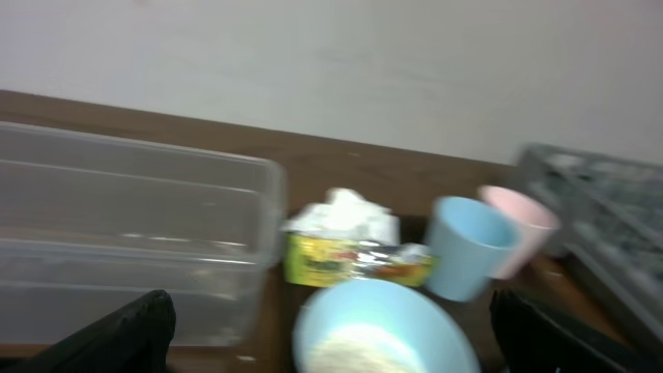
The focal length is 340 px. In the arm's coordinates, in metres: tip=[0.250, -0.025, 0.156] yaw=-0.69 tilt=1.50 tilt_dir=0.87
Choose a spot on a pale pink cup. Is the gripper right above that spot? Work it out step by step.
Pale pink cup: pixel (523, 206)
Where the gripper would land: below the picture
Error right in the picture ≈ 0.239 m
Error up in the picture ≈ 0.251 m
Picture right, in the arm's axes = (cos(yaw), sin(yaw)) = (cos(-0.69), sin(-0.69)) = (0.771, -0.637)
Picture up, in the arm's axes = (-sin(yaw), cos(yaw)) = (0.637, 0.771)
Move = error right × picture right + error up × picture up = 0.239 × (0.771, -0.637) + 0.251 × (0.637, 0.771) = (0.344, 0.041) m
Target = tip + move = (0.250, -0.025) + (0.344, 0.041) = (0.594, 0.016) m
Distance to move = √(0.344² + 0.041²) = 0.346 m
Lined up (within 0.02 m)? 0.346 ≥ 0.02, so no
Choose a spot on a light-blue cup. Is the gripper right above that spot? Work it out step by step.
Light-blue cup: pixel (480, 253)
Where the gripper would land: below the picture
Error right in the picture ≈ 0.147 m
Error up in the picture ≈ 0.153 m
Picture right, in the arm's axes = (cos(yaw), sin(yaw)) = (cos(-0.69), sin(-0.69)) = (0.771, -0.637)
Picture up, in the arm's axes = (-sin(yaw), cos(yaw)) = (0.637, 0.771)
Move = error right × picture right + error up × picture up = 0.147 × (0.771, -0.637) + 0.153 × (0.637, 0.771) = (0.211, 0.024) m
Target = tip + move = (0.250, -0.025) + (0.211, 0.024) = (0.461, -0.001) m
Distance to move = √(0.211² + 0.024²) = 0.212 m
Lined up (within 0.02 m)? 0.212 ≥ 0.02, so no
